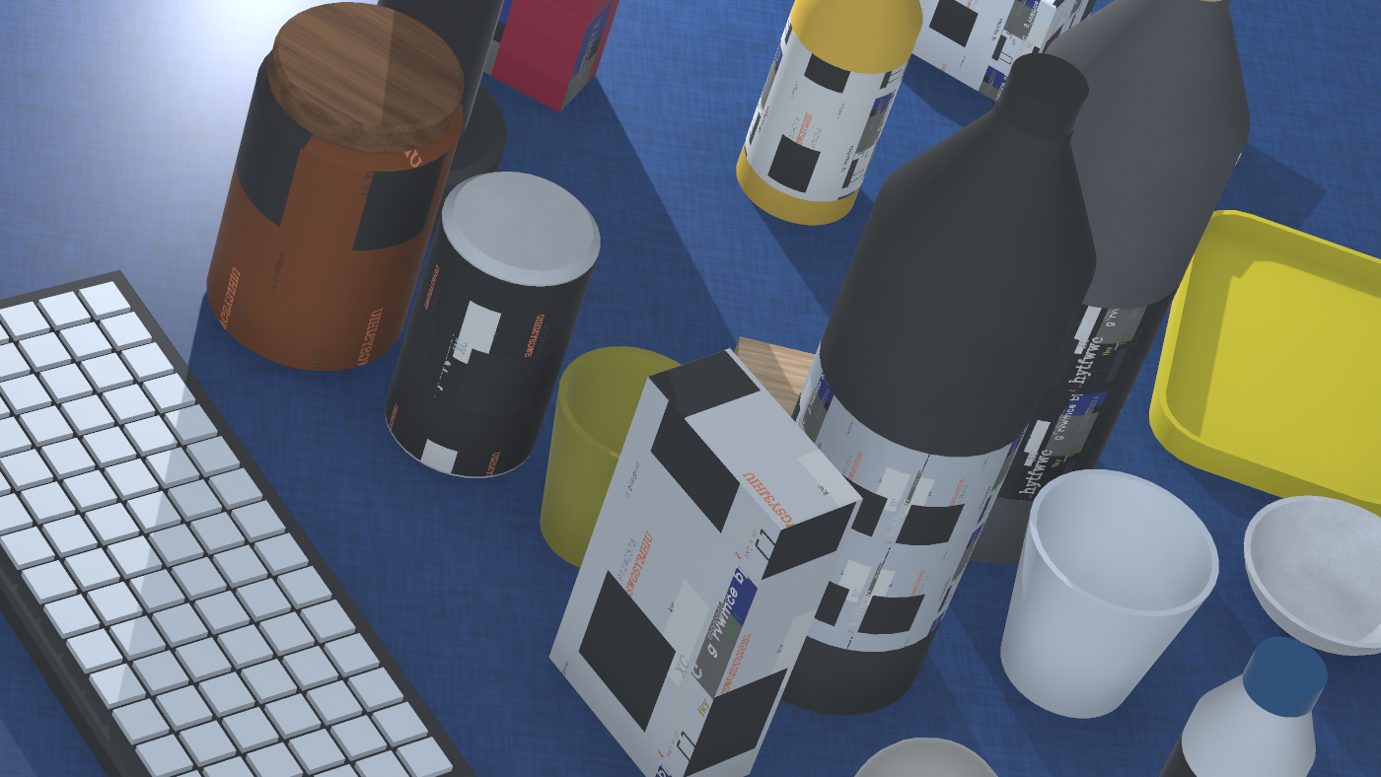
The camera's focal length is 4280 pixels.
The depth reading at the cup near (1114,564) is 5.9 ft.
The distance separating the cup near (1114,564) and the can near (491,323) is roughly 0.9 ft.
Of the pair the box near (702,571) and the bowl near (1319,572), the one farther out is the bowl.
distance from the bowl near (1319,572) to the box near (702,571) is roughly 1.2 ft
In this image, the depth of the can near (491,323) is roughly 5.7 ft.
